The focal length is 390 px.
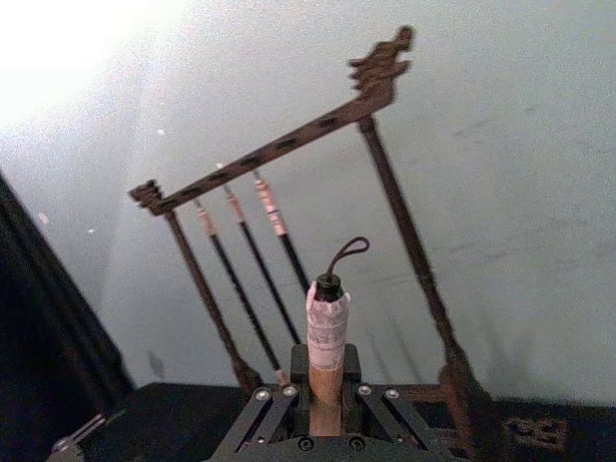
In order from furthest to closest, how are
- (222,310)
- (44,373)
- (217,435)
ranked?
(44,373)
(222,310)
(217,435)

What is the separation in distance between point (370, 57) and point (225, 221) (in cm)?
35.8

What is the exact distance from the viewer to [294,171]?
0.46m

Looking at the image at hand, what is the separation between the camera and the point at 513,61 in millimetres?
307

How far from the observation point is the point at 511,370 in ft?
1.35

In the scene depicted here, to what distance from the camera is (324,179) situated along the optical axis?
0.44 meters

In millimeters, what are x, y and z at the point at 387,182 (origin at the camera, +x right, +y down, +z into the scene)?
(57, -35, 279)

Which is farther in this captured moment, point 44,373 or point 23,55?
point 44,373

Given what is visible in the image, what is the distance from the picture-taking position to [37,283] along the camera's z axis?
0.89 meters

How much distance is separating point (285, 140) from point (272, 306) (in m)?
0.33

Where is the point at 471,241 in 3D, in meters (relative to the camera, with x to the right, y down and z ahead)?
(0.159, 0.011, 0.381)

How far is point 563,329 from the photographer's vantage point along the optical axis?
0.37 meters

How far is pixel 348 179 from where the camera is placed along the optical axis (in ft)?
1.41

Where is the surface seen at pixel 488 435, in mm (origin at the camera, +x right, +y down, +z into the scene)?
(143, 162, 308)

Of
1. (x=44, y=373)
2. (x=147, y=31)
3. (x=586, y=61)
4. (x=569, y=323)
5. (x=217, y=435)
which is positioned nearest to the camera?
(x=586, y=61)

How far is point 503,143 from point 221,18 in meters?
0.33

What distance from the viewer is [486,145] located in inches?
13.41

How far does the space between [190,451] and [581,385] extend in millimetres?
521

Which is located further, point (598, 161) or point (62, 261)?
point (62, 261)

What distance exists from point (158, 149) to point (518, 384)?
0.55 m

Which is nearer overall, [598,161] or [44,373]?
[598,161]

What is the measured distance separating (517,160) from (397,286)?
0.19 metres

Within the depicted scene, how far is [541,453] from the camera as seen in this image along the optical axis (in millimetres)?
348
